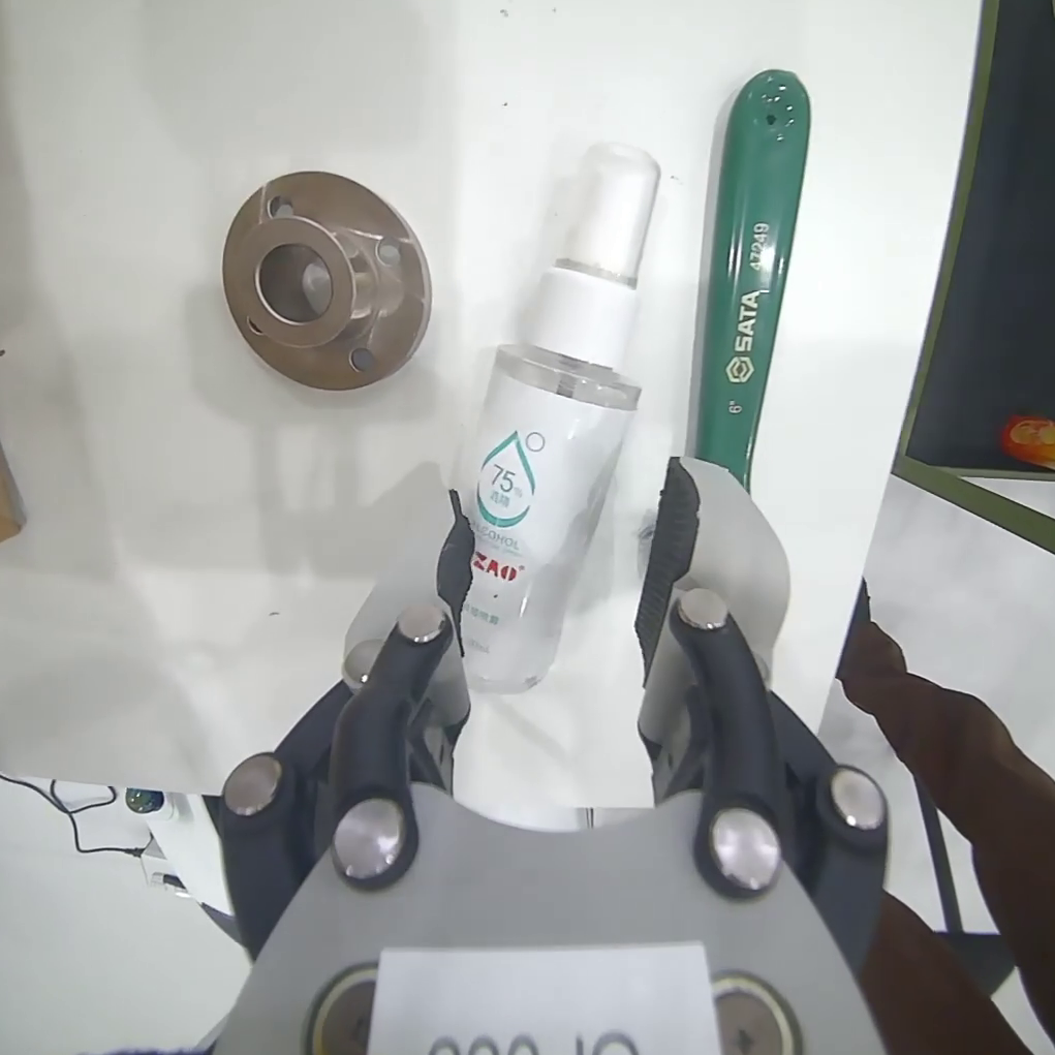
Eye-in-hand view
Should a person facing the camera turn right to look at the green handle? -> No.
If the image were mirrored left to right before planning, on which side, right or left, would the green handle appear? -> Left.
